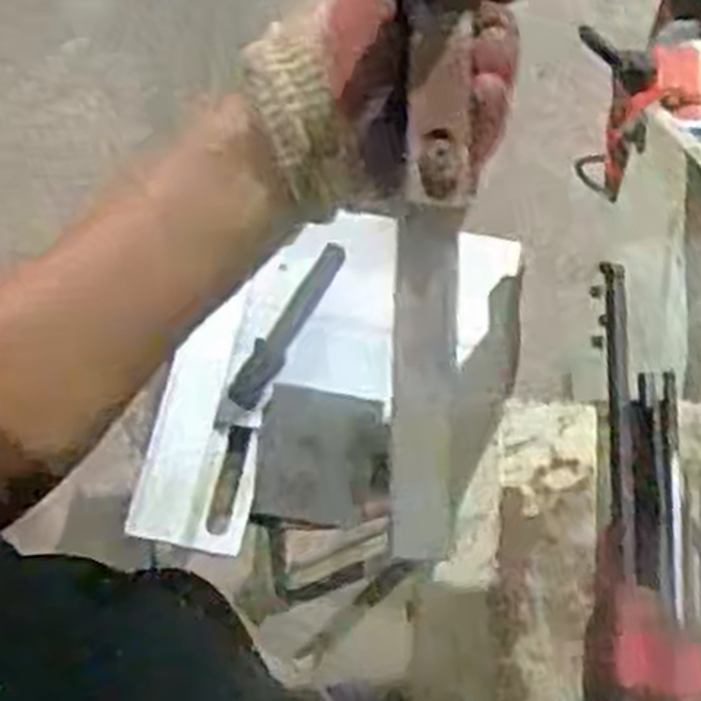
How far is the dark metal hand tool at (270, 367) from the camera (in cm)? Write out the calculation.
Edges: (334, 242), (207, 530)
Physical size across the line of sight ≈ 29.2 cm
Size in the image = √((334 − 207)² + (530 − 242)²) = 315 px
Focal length ≈ 1140 px
Distance = focal length × physical size ÷ size in the image = 1140 × 29.2 ÷ 315 = 105.7 cm
